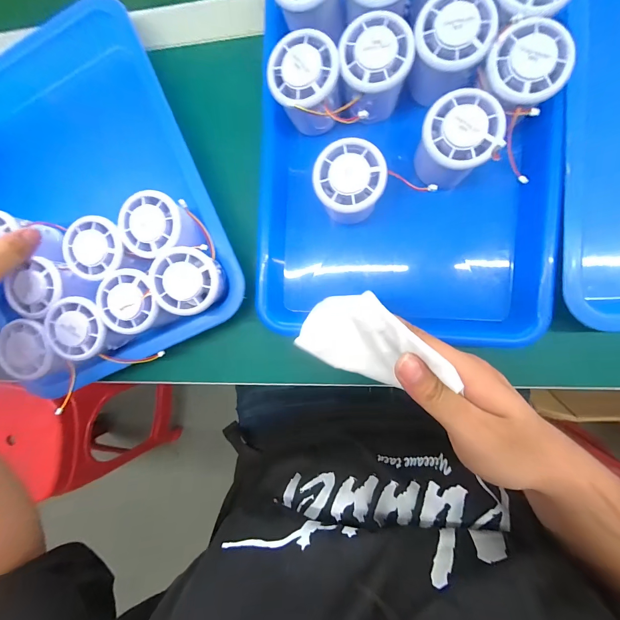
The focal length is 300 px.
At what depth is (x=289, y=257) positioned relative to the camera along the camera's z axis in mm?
302

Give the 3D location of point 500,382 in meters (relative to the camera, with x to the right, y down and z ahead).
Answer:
(0.120, 0.046, 0.192)

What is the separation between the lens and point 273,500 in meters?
0.306

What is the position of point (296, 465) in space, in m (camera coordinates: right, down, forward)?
(-0.015, 0.169, 0.331)

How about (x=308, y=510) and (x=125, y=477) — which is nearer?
(x=308, y=510)

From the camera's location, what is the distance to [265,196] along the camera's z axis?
0.913ft

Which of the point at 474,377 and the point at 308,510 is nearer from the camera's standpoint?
the point at 474,377

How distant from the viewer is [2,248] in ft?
0.840

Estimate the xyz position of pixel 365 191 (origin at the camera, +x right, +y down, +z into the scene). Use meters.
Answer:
(0.043, -0.092, 0.236)

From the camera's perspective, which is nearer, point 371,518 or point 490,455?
point 490,455

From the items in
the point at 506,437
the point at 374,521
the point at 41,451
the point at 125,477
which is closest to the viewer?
the point at 506,437

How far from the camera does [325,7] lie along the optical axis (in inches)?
9.67

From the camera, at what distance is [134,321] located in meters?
0.266

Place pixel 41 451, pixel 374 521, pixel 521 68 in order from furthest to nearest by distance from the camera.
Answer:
pixel 41 451, pixel 374 521, pixel 521 68

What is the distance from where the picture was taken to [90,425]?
0.758m

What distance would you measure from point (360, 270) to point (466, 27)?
19.1cm

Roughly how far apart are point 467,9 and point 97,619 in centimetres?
57.0

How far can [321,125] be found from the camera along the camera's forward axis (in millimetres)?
278

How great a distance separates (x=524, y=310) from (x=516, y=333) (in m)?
0.025

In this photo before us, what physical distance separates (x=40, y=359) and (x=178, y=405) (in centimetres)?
100.3

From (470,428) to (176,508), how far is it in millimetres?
1282

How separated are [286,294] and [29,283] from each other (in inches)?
9.28

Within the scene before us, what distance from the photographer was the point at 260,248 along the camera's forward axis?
0.928ft
